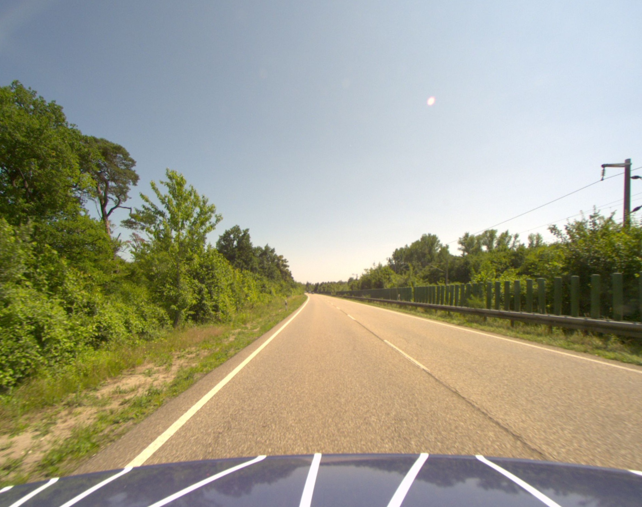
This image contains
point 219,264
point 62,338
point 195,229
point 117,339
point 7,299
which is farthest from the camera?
point 219,264

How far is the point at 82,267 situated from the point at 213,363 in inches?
835

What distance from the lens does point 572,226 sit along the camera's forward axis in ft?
43.0

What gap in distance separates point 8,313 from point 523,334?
44.3ft

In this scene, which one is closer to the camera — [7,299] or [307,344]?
[7,299]

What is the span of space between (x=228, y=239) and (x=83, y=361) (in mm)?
61936

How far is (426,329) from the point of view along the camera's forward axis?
44.5 ft

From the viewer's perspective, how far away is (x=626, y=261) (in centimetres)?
1055

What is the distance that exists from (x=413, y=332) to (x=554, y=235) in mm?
6998

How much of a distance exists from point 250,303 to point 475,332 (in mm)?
16618

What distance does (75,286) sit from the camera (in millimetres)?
8075

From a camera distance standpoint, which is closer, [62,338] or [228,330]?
[62,338]

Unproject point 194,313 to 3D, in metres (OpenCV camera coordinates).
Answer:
(-6.65, 3.21, 16.22)

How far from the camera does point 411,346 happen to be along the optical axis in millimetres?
9246

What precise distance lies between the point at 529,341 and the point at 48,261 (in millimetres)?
12966

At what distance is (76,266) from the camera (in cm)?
2240

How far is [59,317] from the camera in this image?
6899 millimetres

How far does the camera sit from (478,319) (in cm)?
1491

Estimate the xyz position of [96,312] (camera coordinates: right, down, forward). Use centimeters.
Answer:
(-571, 151, 781)

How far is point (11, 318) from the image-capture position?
5.29m

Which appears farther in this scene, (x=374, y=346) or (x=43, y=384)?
(x=374, y=346)

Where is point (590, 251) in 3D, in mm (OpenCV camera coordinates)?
(10364, -6, 12309)

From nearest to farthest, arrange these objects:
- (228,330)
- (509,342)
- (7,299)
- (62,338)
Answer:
(7,299), (62,338), (509,342), (228,330)
